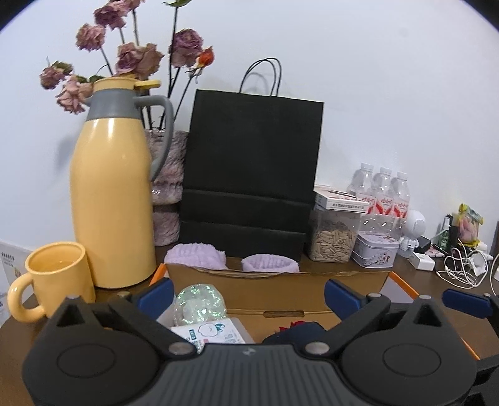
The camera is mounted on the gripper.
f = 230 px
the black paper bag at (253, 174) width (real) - 24.7 centimeters
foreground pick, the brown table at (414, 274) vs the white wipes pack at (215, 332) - the white wipes pack
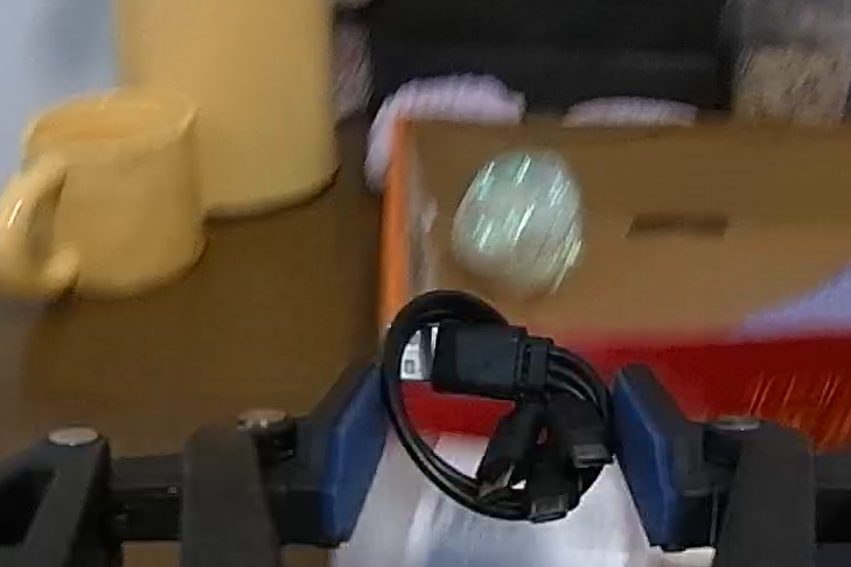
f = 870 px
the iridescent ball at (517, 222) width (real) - 6.2 centimeters
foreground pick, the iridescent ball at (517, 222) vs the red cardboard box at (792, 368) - the red cardboard box
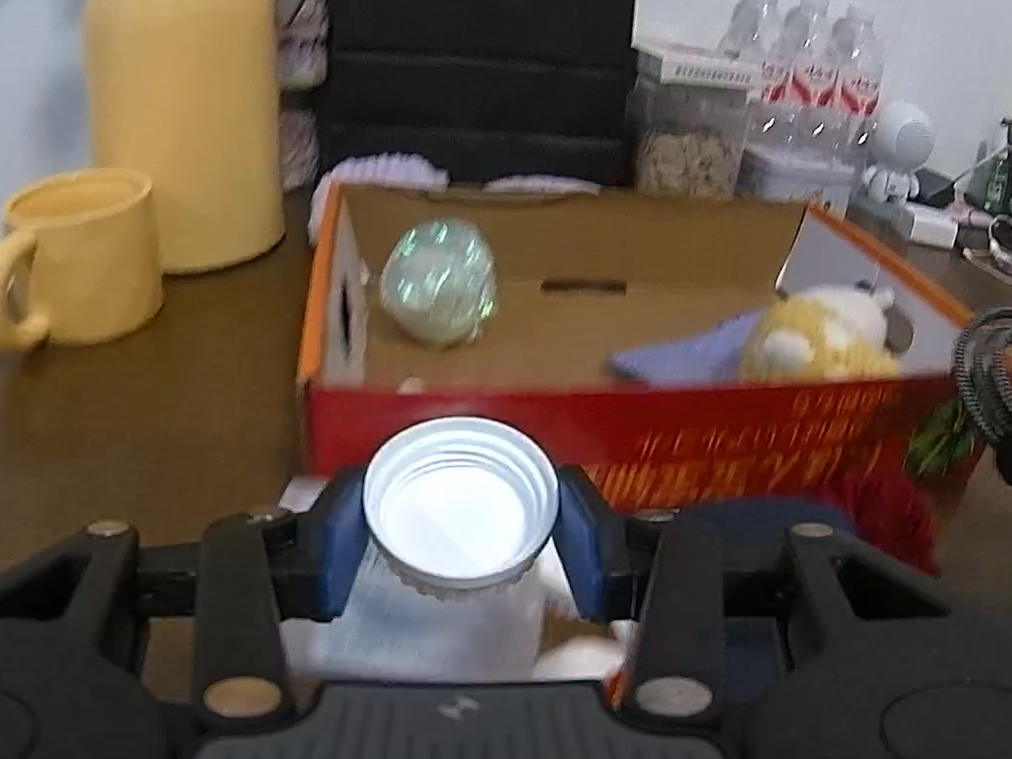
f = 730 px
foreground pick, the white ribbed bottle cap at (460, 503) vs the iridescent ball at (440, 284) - the white ribbed bottle cap
